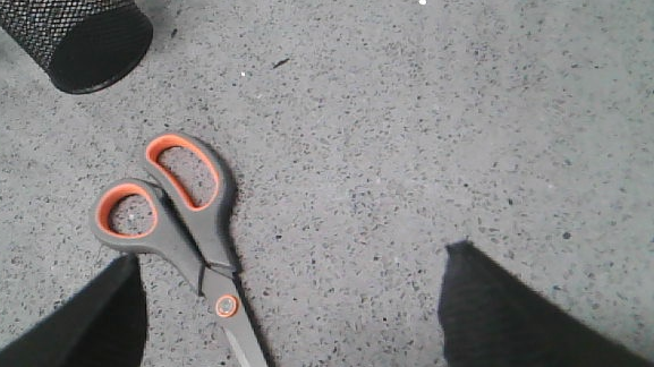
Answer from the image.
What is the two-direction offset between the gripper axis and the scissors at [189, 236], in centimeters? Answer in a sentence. To center the scissors at [189, 236] on the tool axis, the gripper moves 5.4 centimeters to the left and 8.0 centimeters down.
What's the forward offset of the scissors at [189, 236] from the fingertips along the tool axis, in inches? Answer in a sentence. To be level with the scissors at [189, 236], the gripper must still advance 6.3 inches.
